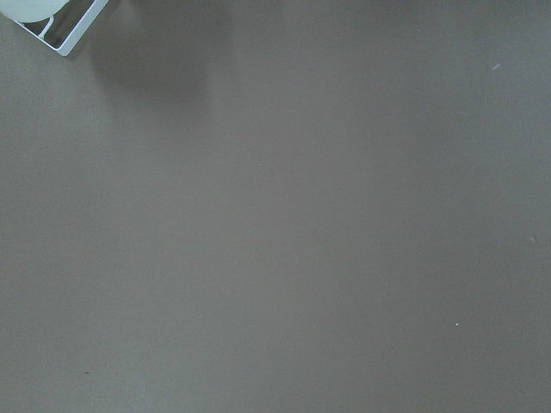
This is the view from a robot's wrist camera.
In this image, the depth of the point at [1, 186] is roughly 0.393 meters.
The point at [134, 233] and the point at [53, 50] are 0.202 meters apart.
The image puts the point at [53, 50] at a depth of 0.398 meters.
